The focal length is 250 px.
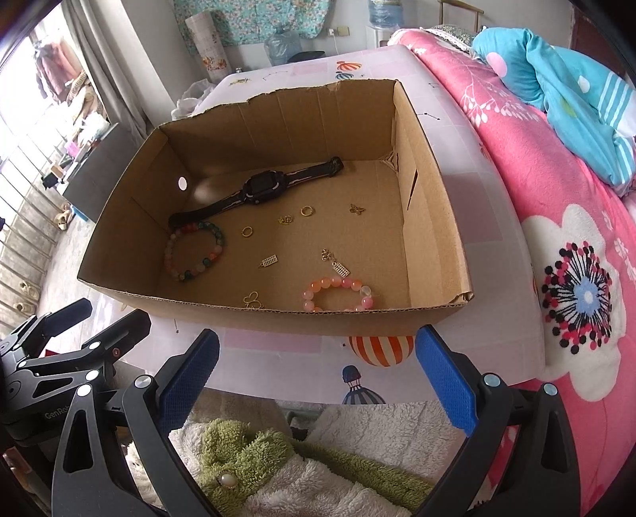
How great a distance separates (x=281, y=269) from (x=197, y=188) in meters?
0.190

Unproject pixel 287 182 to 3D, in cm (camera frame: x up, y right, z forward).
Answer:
(9.1, -3.2, 26.7)

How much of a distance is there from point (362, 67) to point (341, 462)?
0.701 m

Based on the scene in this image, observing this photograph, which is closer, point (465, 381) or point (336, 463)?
point (465, 381)

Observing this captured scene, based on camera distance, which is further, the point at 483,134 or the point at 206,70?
the point at 206,70

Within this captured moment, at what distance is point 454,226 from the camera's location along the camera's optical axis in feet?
0.325

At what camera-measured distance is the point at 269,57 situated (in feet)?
4.268

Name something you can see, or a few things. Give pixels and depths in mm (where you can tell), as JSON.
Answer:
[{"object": "multicoloured bead bracelet", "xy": [195, 251]}, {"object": "pink bead bracelet", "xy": [338, 294]}, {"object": "pink flowered cover", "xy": [557, 239]}, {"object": "black watch", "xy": [262, 187], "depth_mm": 262}, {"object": "open cardboard box", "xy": [119, 247], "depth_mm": 192}]

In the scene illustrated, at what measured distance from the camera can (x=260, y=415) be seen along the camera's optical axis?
10.42 inches

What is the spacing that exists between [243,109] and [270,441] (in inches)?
13.03

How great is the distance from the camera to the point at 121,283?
19.3 cm

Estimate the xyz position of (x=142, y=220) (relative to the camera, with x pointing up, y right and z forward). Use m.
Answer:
(0.048, -0.197, 0.223)

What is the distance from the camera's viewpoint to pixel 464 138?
26.5 cm

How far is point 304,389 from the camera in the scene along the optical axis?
18.2cm

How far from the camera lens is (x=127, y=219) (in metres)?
0.200

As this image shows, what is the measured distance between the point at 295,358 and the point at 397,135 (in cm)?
23.9

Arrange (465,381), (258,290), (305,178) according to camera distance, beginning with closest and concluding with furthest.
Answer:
(465,381) → (258,290) → (305,178)

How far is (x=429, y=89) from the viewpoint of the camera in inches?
12.77
